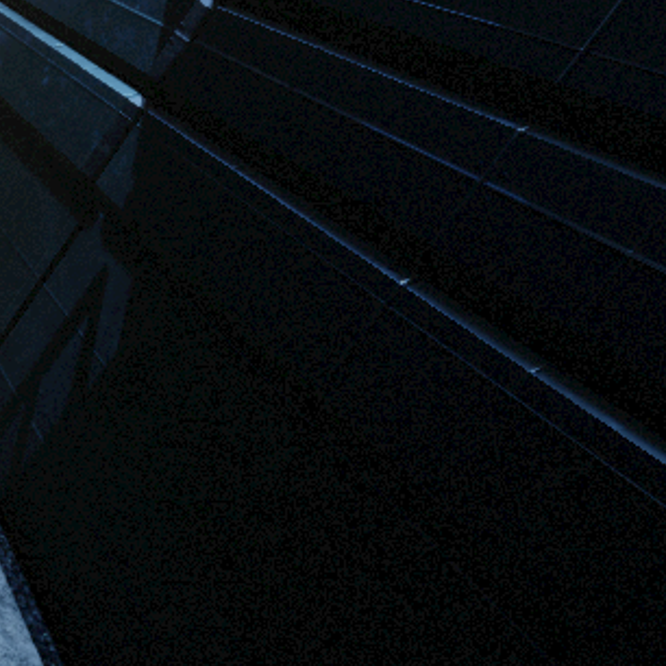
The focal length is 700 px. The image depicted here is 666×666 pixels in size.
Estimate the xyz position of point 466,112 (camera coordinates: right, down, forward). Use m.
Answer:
(0.65, -1.14, 3.70)

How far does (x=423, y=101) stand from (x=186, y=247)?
5.48 ft

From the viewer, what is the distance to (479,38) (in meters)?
3.79

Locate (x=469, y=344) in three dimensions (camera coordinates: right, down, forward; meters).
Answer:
(0.58, 0.04, 3.35)

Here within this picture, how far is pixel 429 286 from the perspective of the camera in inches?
142

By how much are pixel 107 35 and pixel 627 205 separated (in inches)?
173

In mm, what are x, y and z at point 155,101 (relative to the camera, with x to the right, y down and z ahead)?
(-1429, -1867, 5321)

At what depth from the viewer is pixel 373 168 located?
3.87 metres

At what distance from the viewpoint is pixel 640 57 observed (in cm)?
337

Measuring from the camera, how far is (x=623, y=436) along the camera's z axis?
297 cm

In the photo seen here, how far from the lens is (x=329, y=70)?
4.23 metres

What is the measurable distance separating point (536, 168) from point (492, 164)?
0.21 m

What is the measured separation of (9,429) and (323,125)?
3.24 m

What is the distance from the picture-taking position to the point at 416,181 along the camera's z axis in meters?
3.72

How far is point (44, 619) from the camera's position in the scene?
4.35m

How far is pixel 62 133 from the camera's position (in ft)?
18.0
